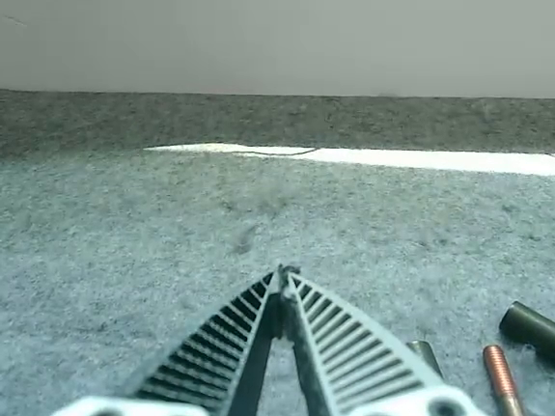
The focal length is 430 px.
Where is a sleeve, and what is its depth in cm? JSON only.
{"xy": [539, 332], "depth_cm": 22.0}
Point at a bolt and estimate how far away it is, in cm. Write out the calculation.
Pixel: (505, 389)
Edge pixels: (494, 399), (516, 391)
Size in pixels = √((516 − 494)² + (399 − 391)²) = 23 px
Physical size ≈ 1.0 cm
Depth = focal length × physical size ÷ size in pixels = 430 × 1.0 ÷ 23 = 18.7 cm
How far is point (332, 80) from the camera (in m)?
0.448
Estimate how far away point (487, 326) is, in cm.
23.9
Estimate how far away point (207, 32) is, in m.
0.428
